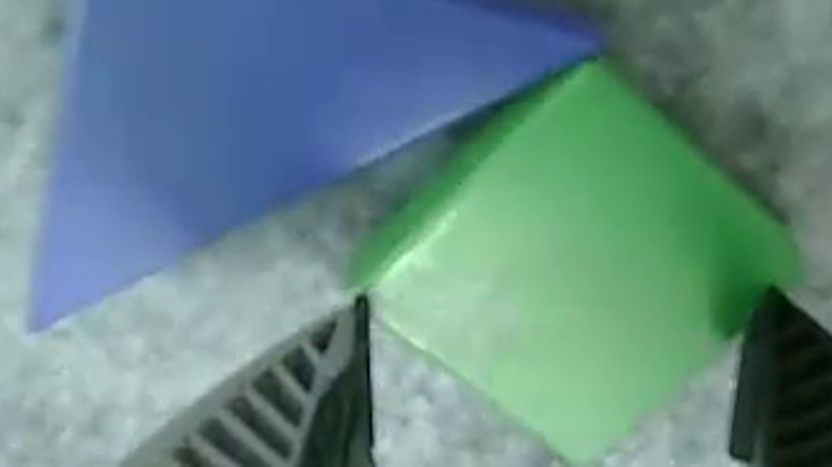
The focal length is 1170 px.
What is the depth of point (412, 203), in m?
0.121
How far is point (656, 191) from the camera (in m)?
0.114
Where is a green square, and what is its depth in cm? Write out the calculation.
Location: (579, 257)
Opposite edges: (460, 377), (696, 149)
Apparent span = √((696 - 460)² + (377 - 149)²) = 328 px
Real span ≈ 3.4 cm
Depth = focal length × real span / apparent span = 1170 × 3.4 / 328 = 12.1 cm
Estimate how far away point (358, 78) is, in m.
0.108
